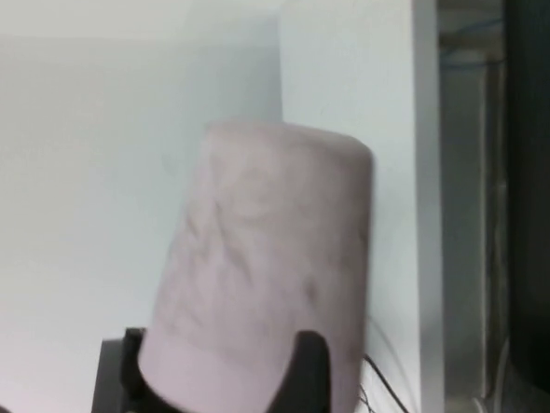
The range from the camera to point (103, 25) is 1.24 m.
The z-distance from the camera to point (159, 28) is 1.27 m.
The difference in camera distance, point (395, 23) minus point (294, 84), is -0.43 m.
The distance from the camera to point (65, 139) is 1.24 m.
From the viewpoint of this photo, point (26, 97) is 1.23 m away.
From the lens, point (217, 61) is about 1.33 m away.
